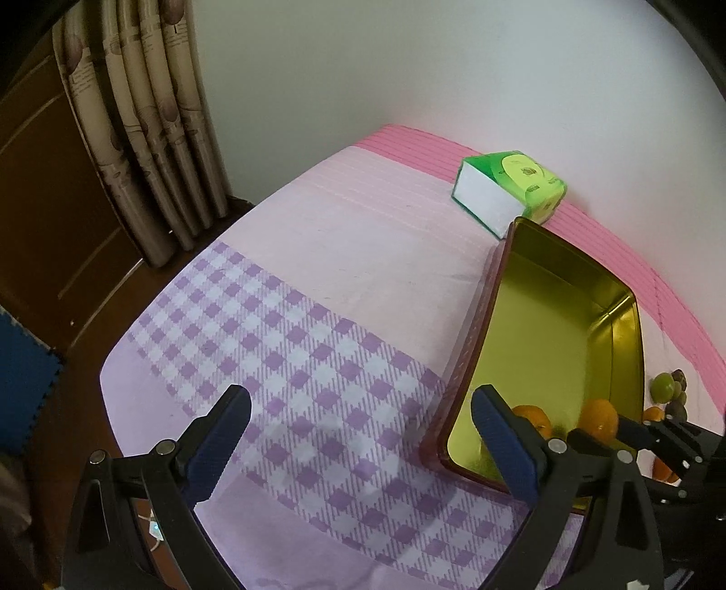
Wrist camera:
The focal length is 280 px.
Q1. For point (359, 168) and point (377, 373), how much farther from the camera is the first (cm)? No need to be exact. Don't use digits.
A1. Fourteen centimetres.

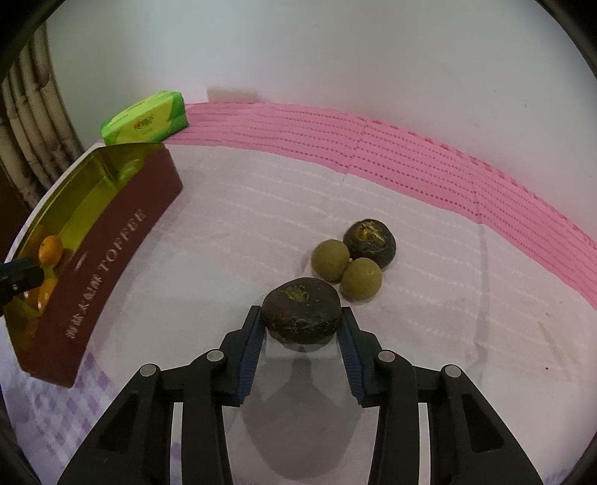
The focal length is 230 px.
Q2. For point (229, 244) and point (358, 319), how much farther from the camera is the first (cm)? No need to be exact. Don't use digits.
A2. Three centimetres.

